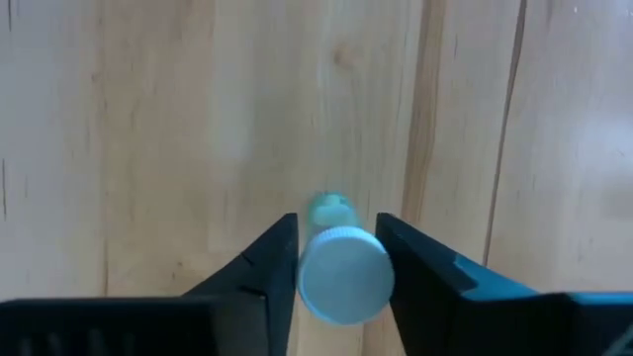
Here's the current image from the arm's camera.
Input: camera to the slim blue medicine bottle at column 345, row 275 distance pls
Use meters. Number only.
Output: 0.082
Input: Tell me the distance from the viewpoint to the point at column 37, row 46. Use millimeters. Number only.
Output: 126
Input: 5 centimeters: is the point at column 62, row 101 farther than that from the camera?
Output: Yes
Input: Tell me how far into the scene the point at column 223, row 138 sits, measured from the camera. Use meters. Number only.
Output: 0.137
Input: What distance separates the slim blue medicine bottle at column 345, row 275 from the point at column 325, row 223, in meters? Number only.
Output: 0.056
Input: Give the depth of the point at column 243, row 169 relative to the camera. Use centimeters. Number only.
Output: 14.0
